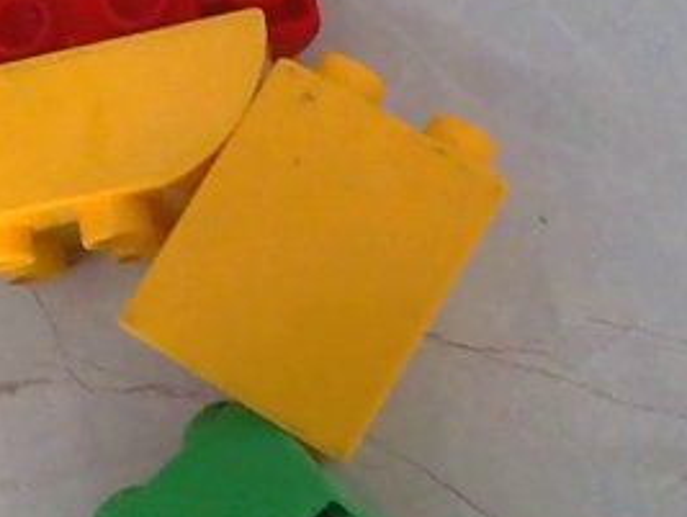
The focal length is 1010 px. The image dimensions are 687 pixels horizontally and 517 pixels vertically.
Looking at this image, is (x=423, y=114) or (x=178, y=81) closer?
(x=178, y=81)

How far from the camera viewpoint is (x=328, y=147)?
121mm

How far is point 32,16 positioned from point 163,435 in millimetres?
63

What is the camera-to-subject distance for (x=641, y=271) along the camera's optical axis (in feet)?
0.50

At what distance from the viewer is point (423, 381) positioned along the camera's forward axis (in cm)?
14.9

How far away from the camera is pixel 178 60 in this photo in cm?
12.2

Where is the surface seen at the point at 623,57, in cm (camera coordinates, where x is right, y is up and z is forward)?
(4.1, 3.0, 15.5)

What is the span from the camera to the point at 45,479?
0.15 meters

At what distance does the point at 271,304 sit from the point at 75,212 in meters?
0.03

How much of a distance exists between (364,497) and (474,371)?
0.02 m

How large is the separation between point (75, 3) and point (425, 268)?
0.198ft

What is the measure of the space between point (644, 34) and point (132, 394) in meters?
0.09

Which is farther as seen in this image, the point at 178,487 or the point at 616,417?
the point at 616,417

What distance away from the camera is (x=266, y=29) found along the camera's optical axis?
136 mm

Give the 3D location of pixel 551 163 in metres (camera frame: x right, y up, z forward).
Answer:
(0.030, 0.014, 0.153)

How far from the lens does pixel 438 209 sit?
121 millimetres

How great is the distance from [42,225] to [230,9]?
0.04m

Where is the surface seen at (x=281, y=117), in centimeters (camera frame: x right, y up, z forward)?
(-0.8, 1.7, 12.2)

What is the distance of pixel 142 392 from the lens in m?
0.15

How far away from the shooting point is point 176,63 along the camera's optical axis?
122 millimetres

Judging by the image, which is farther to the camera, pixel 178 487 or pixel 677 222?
pixel 677 222
